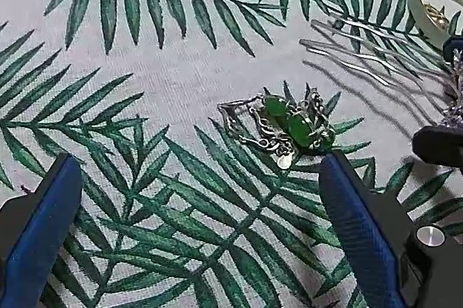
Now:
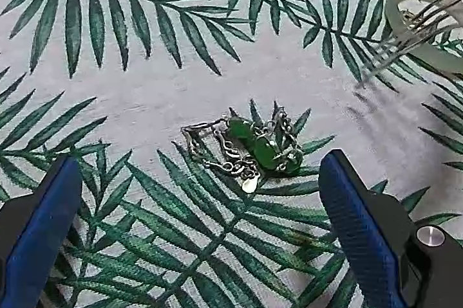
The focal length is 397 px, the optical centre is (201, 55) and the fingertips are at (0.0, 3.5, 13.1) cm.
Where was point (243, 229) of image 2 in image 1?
[278, 203]
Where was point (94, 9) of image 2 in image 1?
out of view
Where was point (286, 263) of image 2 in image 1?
[320, 238]
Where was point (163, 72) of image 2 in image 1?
[198, 52]
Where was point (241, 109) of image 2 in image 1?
[275, 89]
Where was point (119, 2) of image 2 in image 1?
out of view
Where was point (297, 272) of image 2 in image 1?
[330, 247]
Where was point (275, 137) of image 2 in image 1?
[308, 116]
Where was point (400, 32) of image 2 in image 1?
[423, 24]
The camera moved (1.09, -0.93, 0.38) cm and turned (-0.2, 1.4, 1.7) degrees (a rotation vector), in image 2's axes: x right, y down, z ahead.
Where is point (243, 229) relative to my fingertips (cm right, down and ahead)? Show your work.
Match in image 1: (278, 203)
Lens distortion: too large to triangulate
Depth: about 12.8 cm
Right of the camera: about 1.4 cm
Down from the camera: about 6.0 cm
From the fingertips = (right, down, depth) - fingertips = (1.4, 6.0, 12.8) - (0.0, 3.5, 13.1) = (1.4, 2.5, -0.3) cm
Between the fingers? no
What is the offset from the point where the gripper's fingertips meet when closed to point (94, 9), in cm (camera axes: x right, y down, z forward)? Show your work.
Match in image 1: out of view, so can't triangulate
Depth: about 19.0 cm
Right of the camera: about -5.3 cm
Down from the camera: about -2.3 cm
From the fingertips = (right, down, depth) - fingertips = (-5.3, -2.3, 19.0) - (0.0, 3.5, 13.1) = (-5.3, -5.8, 5.9) cm
Between the fingers? no
